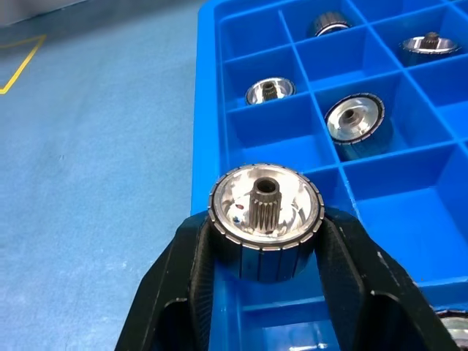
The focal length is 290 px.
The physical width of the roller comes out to 3.4 cm.
